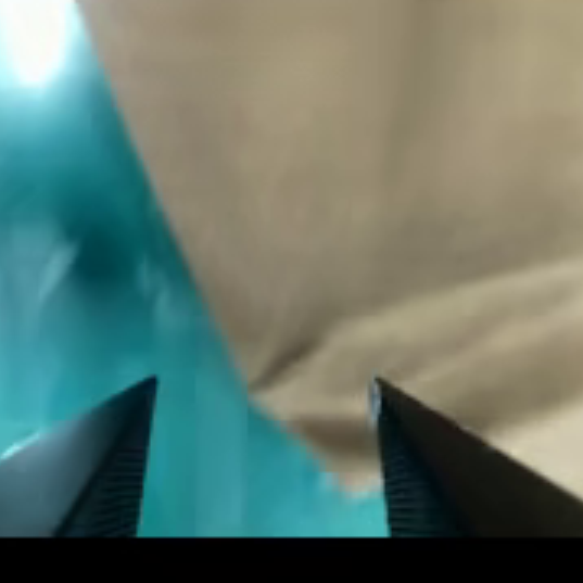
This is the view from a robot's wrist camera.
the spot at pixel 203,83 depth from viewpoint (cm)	15.0
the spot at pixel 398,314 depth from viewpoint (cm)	18.4
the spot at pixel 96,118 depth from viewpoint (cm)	15.0
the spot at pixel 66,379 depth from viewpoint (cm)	17.9
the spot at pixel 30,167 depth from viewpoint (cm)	15.3
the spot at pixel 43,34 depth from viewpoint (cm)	14.1
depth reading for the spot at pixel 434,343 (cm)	19.0
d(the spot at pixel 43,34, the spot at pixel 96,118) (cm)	1.8
